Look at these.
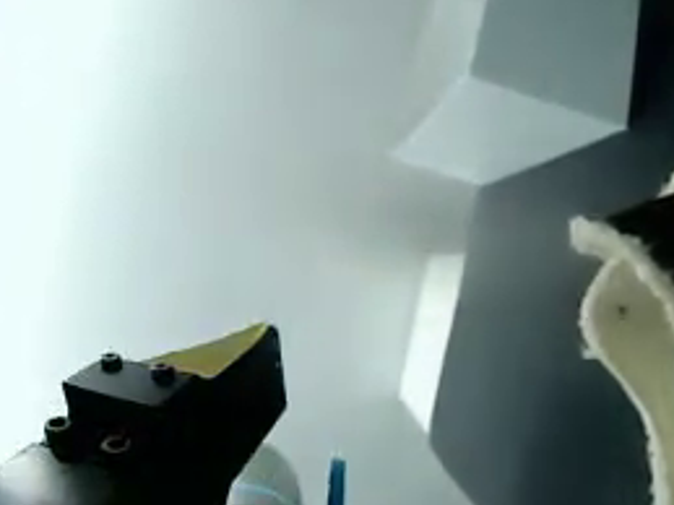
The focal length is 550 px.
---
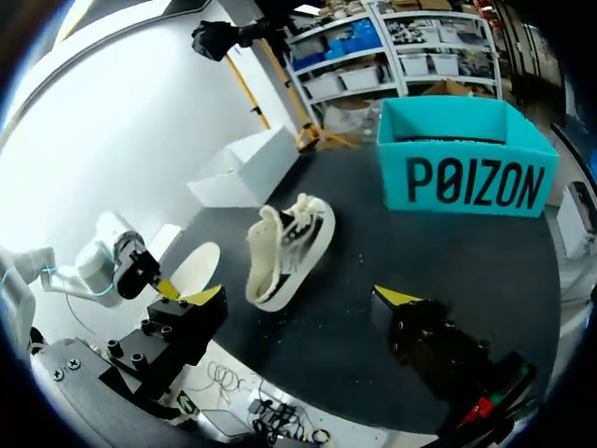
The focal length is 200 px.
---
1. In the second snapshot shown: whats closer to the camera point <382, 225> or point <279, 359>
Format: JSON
{"result": "point <279, 359>"}
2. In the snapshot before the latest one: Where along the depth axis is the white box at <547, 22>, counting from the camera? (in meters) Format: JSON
{"result_m": 0.39}
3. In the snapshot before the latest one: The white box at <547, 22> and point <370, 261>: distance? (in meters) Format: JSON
{"result_m": 1.24}
